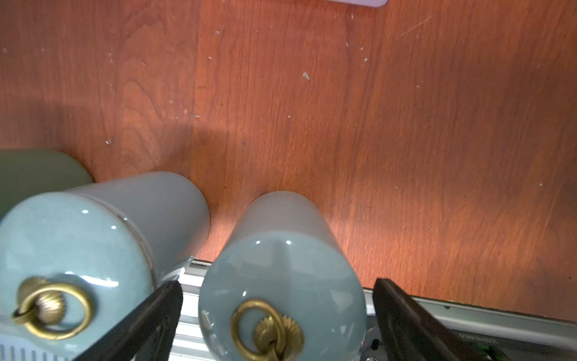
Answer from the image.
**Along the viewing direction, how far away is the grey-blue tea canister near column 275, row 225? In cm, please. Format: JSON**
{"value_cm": 9.1}

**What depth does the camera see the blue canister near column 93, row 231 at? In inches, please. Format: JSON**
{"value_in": 3.4}

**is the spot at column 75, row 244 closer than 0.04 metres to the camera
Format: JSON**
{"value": false}

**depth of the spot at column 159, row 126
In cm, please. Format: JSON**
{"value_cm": 16.5}

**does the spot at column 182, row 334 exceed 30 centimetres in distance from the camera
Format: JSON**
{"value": false}

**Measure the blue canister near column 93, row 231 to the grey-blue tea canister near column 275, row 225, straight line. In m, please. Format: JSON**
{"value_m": 0.077}

